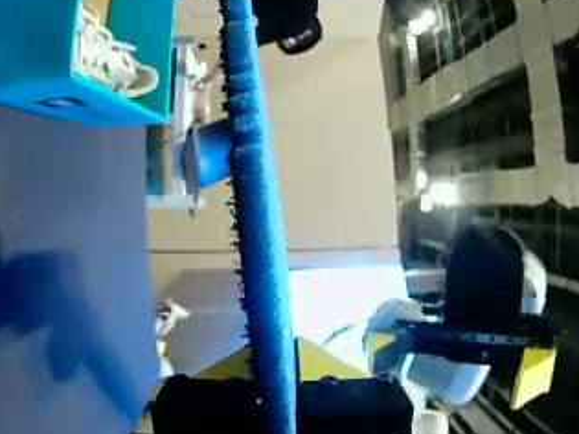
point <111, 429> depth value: 62 cm
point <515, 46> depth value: 365 cm
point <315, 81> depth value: 250 cm
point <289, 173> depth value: 243 cm
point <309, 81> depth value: 250 cm
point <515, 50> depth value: 366 cm
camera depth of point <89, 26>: 39 cm
